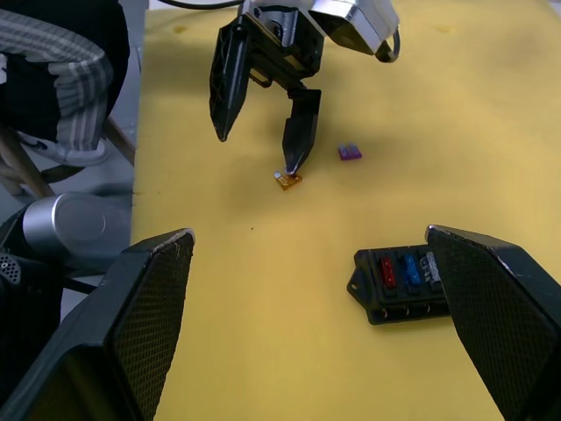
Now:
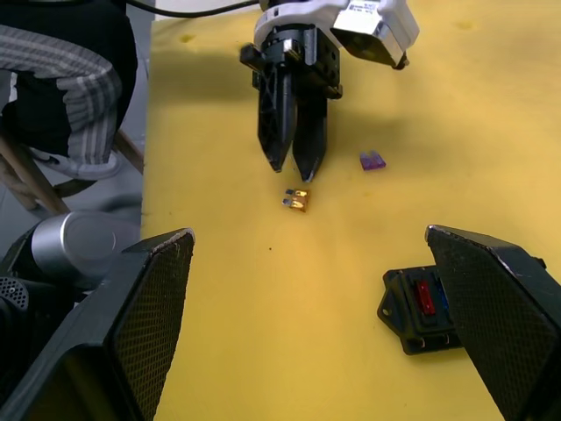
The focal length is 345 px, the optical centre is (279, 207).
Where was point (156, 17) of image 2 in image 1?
[150, 5]
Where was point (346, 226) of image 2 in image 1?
[323, 210]
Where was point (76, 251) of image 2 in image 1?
[67, 231]
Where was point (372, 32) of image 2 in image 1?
moved
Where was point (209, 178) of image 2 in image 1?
[198, 162]
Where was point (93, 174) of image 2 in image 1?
[81, 161]
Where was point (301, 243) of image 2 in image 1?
[281, 224]
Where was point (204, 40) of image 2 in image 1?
[196, 32]
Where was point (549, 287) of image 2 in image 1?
on the gripper
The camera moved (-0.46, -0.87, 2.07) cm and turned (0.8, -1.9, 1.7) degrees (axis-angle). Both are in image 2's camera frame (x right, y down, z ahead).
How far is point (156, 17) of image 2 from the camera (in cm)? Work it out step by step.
Match in image 1: (150, 5)
Lens distortion: small
Corrected for the turn = (150, 5) rotated by (-0.8, 1.9, -1.7) degrees = (158, 17)
Shift in x = 158 - 156 = 2 px, too small to triangulate
Estimated depth ~ 37.5 cm
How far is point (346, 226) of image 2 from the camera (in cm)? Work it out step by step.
Match in image 1: (323, 210)
Lens distortion: small
Corrected for the turn = (323, 210) rotated by (-0.8, 1.9, -1.7) degrees = (335, 213)
Shift in y = 213 - 226 = -13 px
Pixels from centre = 213 - 207 = 6 px
Depth = (focal length * move down - pixels from centre * move ahead) / shift = (345 * (-0.87) - 6 * 2.07) / (-13) = (-300.15 - 12.42) / (-13) = -312.57 / (-13) = 24.0 cm
